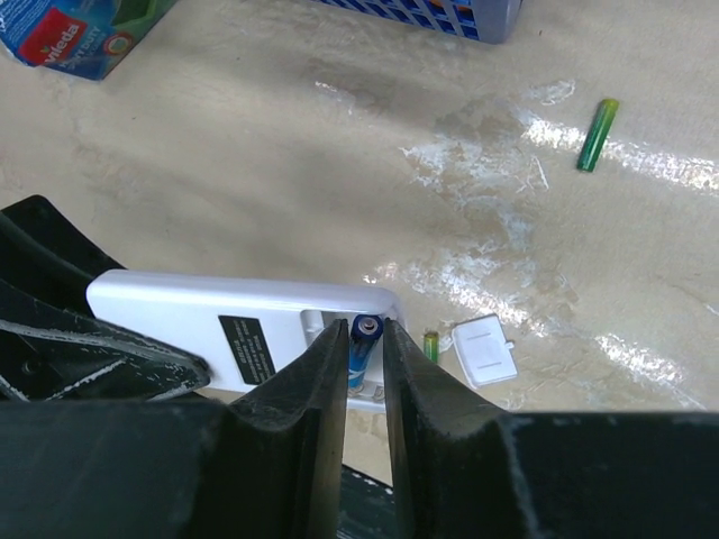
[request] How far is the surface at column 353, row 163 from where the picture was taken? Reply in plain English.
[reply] Maybe 0.330 m.
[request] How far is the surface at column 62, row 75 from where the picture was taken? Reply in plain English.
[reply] Maybe 0.401 m.
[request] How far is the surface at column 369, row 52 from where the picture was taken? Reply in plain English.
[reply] Maybe 0.310 m.
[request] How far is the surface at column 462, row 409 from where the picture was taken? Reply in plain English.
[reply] Maybe 0.075 m.
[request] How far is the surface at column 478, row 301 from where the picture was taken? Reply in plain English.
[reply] Maybe 0.320 m.
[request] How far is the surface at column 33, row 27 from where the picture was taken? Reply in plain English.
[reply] Maybe 0.310 m.
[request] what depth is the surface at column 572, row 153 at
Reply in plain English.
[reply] 0.282 m or so.
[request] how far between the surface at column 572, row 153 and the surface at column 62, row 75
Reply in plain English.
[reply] Straight line: 0.442 m.
